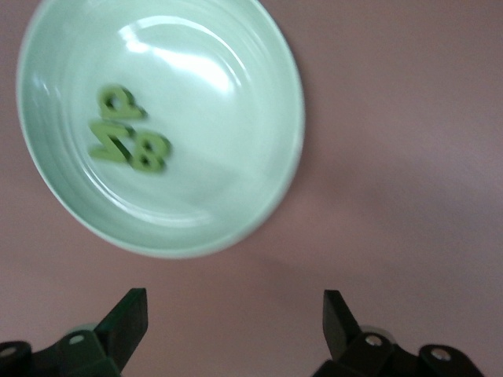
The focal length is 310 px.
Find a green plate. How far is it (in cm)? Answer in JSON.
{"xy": [267, 71], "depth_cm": 19.9}
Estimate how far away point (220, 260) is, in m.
0.256
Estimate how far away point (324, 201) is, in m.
0.233
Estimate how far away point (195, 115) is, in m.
0.222
